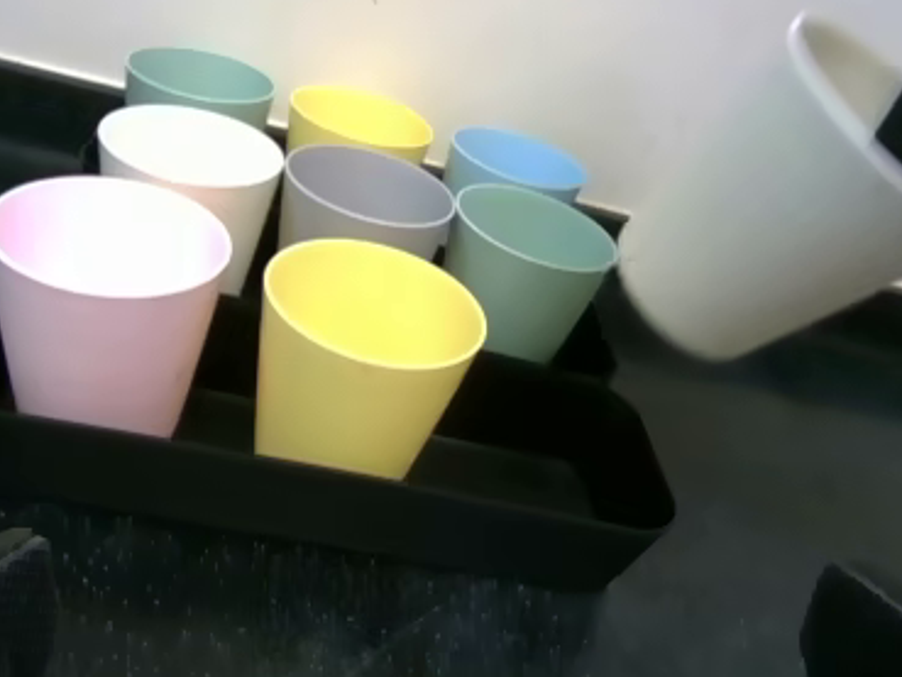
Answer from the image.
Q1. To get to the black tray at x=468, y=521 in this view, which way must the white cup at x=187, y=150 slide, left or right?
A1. Right.

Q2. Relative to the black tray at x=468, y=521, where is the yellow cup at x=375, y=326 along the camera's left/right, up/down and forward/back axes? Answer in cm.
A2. 4 cm left; 7 cm up; 3 cm forward.

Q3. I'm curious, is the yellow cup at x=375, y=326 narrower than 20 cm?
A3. Yes.

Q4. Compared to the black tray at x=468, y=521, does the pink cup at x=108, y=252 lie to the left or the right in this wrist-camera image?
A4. Left.

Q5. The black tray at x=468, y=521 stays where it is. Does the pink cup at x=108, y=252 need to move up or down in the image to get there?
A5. Down.

